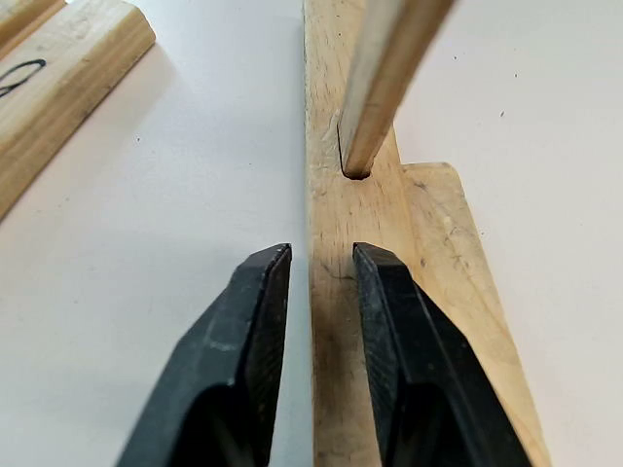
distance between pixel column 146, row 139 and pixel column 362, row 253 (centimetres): 11.9
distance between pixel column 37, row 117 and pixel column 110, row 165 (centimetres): 3.2
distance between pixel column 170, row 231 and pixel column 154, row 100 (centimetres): 7.8
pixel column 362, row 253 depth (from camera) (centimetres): 8.8
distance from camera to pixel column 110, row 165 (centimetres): 13.2
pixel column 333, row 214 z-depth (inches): 4.1
